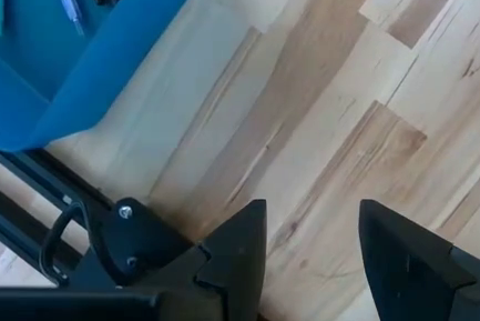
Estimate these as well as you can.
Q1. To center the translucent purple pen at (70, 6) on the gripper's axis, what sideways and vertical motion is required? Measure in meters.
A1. Shift 0.170 m left and 0.069 m up.

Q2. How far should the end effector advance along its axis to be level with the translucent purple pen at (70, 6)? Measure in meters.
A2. Approximately 0.186 m.

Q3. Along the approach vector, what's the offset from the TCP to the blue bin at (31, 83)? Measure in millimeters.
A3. Close to 187 mm.

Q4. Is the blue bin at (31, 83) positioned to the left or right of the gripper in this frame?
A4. For the blue bin at (31, 83), it's left.

